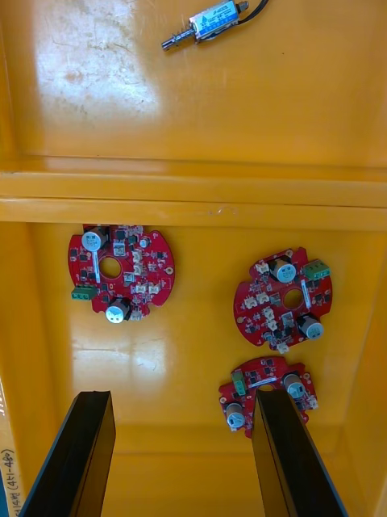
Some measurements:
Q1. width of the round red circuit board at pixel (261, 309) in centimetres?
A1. Approximately 9.0 centimeters.

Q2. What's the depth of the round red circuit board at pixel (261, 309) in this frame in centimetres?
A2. Approximately 27.0 centimeters.

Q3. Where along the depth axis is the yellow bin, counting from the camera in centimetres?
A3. Approximately 23.5 centimeters.

